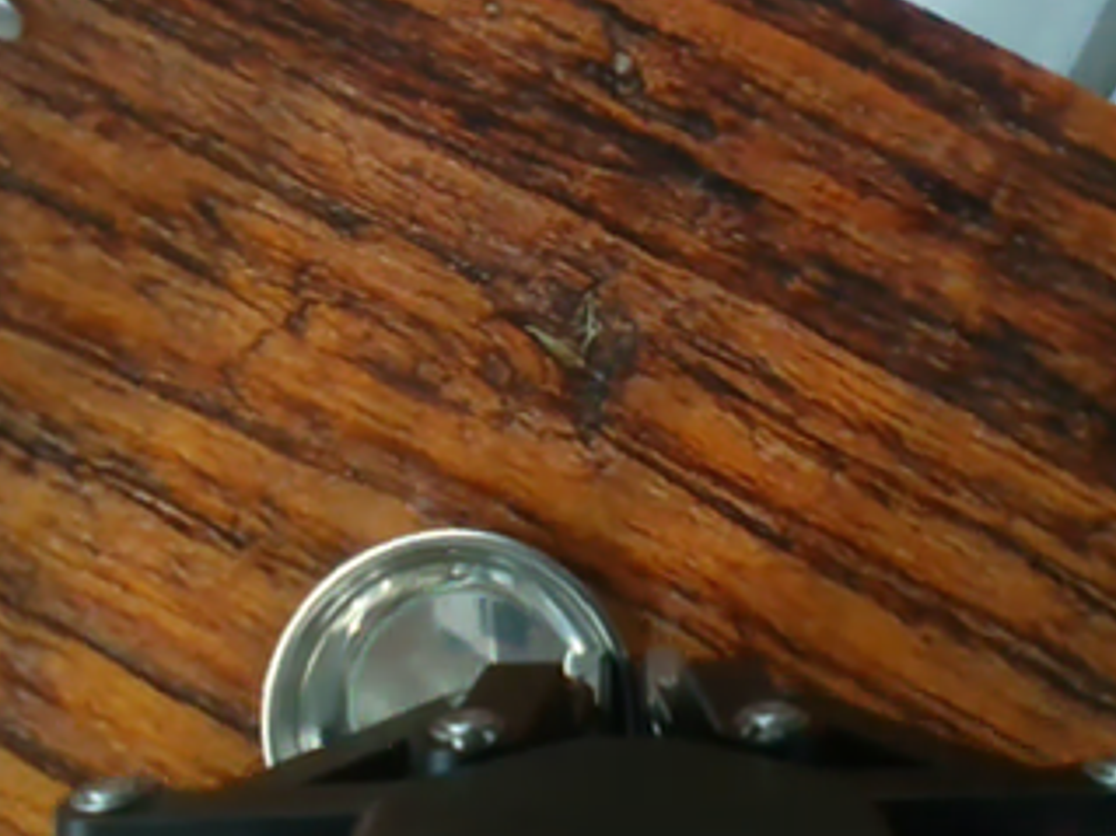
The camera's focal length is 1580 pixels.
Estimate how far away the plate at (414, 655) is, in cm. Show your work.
True span ≈ 5.9 cm
Edge pixels: (271, 659), (603, 611)
Span in the image = √((603 − 271)² + (659 − 611)²) = 335 px
Distance from the camera = focal length × true span / span in the image = 1580 × 5.9 / 335 = 27.8 cm
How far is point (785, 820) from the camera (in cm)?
10.5
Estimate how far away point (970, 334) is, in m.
0.27
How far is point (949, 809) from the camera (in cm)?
11.8
